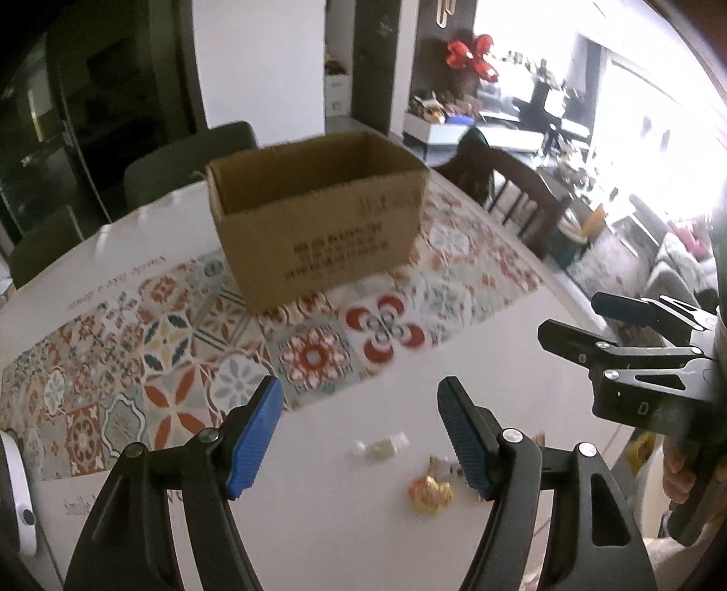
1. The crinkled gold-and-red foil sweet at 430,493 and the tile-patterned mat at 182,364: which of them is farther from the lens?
the tile-patterned mat
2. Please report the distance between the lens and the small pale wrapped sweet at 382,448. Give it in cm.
23.8 centimetres
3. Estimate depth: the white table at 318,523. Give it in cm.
19.9 centimetres
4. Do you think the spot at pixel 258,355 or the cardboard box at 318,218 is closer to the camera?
the cardboard box at 318,218
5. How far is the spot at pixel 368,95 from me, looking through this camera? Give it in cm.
245.1 centimetres
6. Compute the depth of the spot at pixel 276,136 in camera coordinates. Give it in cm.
116.7 centimetres
